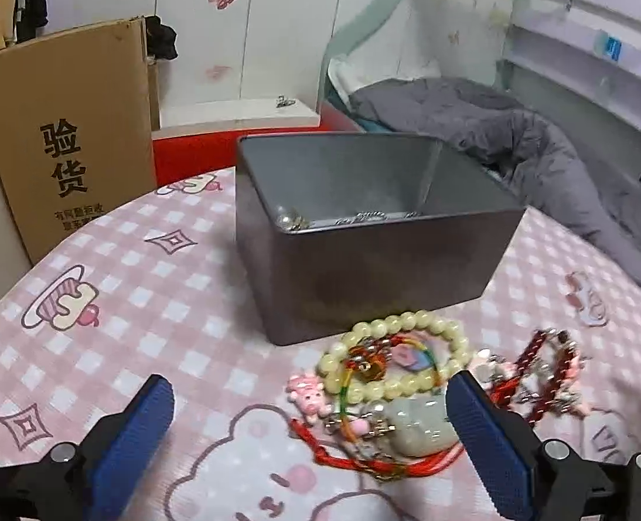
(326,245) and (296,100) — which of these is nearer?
(326,245)

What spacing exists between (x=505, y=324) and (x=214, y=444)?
17.6 cm

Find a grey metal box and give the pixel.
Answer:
(384, 268)

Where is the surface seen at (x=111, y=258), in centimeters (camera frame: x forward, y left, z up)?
(19.9, 13.0, 0.2)

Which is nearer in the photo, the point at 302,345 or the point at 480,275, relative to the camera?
the point at 302,345

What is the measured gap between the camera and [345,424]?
137 mm

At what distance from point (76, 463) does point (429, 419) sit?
0.458 feet

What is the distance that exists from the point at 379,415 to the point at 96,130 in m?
0.931

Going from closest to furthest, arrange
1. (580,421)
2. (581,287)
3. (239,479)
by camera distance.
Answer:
(239,479) < (580,421) < (581,287)

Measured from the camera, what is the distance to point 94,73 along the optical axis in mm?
649

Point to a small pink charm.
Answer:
(308,391)

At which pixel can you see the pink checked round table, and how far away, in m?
(120, 326), 0.163 m

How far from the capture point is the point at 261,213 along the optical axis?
0.147 meters

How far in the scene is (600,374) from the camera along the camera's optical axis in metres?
0.175

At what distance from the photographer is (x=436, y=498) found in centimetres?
12.0

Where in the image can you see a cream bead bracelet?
(396, 356)

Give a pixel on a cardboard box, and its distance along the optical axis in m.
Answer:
(74,139), 0.727 m

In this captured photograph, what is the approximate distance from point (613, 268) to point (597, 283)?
60 mm

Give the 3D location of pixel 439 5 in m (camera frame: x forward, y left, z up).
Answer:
(1.469, -0.625, 1.333)

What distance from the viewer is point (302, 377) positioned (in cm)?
15.9

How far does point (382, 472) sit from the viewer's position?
0.418 feet

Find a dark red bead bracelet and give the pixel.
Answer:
(551,370)

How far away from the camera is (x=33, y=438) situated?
4.21 inches
